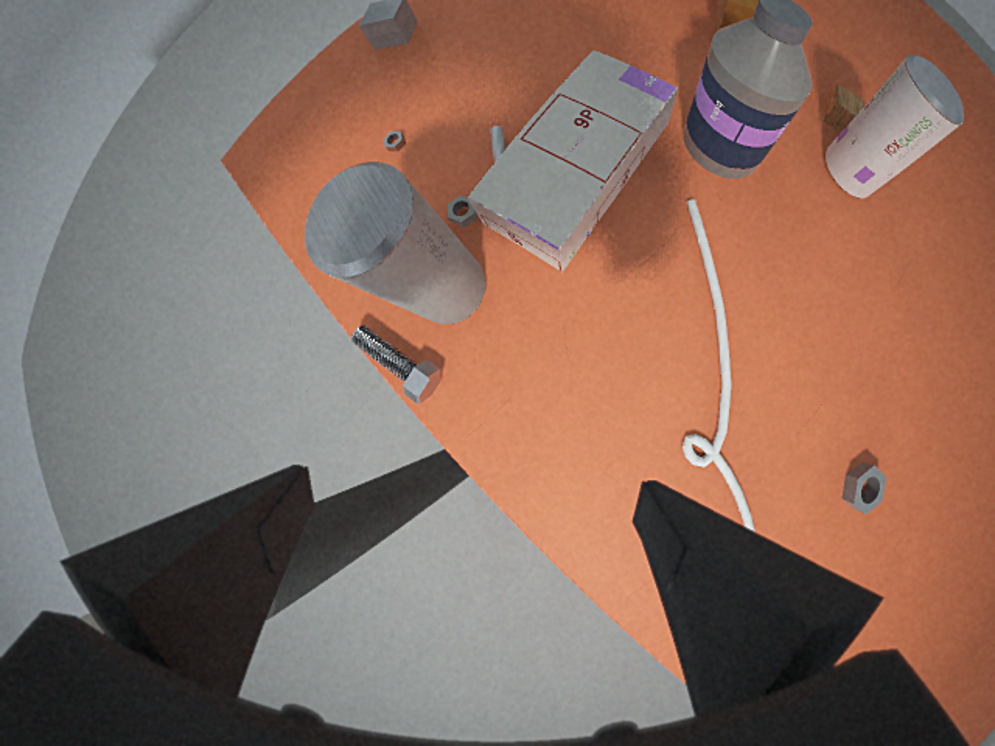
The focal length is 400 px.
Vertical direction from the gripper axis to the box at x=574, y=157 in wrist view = up
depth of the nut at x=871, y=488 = 201 millimetres
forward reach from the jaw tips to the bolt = 155 millimetres
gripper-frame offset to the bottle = 144 millimetres right; 168 millimetres up; 92 millimetres forward
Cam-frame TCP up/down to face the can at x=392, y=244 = up
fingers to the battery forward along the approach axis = 211 millimetres
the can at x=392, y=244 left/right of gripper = left
